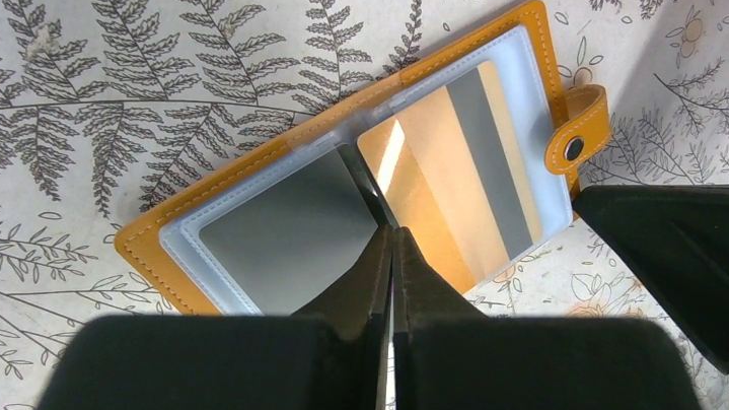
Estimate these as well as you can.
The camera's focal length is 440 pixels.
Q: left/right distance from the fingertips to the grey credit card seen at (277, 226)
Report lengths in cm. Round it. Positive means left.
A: 4
